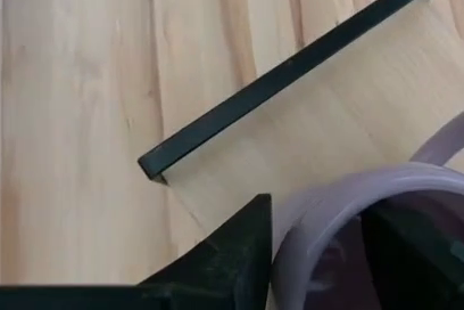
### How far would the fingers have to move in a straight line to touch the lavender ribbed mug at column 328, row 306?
~0.038 meters

